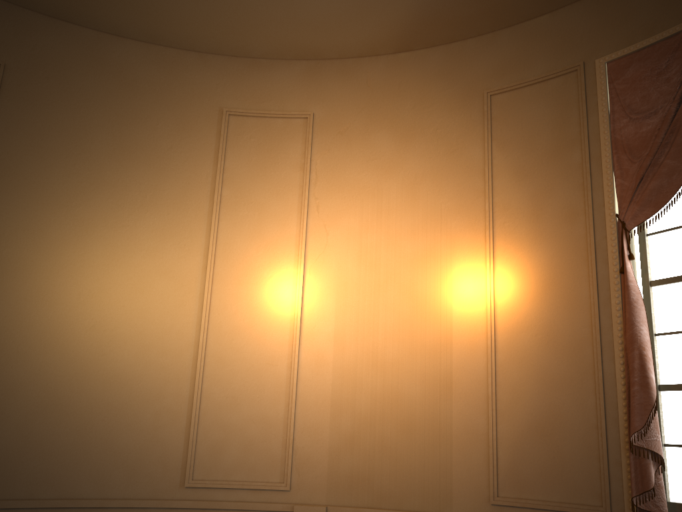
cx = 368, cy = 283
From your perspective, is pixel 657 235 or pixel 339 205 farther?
pixel 339 205

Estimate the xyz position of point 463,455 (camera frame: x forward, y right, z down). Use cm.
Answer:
(374, 61, 109)

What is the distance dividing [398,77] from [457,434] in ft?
8.88

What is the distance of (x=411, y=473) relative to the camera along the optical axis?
3.84 meters

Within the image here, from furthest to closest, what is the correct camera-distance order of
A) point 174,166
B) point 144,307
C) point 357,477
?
1. point 174,166
2. point 144,307
3. point 357,477

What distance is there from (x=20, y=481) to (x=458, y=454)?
2768 millimetres

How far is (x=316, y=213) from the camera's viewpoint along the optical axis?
4443 millimetres

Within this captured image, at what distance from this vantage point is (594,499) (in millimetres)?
3298

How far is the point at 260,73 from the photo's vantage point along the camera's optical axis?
187 inches

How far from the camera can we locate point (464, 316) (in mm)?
3954

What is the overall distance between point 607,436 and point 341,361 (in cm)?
176

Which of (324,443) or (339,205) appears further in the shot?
(339,205)

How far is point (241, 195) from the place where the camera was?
4487mm

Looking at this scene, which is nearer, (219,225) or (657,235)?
(657,235)

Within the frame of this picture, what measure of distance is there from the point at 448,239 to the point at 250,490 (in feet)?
7.17

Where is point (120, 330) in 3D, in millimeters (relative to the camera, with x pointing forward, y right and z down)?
(4106, -1724, 327)

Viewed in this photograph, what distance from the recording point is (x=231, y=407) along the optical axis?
4113 millimetres

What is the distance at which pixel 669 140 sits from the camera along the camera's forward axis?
3384 millimetres

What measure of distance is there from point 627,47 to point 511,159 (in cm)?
97

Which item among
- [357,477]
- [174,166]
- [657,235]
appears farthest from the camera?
[174,166]

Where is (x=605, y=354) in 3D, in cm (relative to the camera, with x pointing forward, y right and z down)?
(342, 138, 41)

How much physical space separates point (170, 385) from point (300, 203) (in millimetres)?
1615

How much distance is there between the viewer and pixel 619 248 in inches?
138
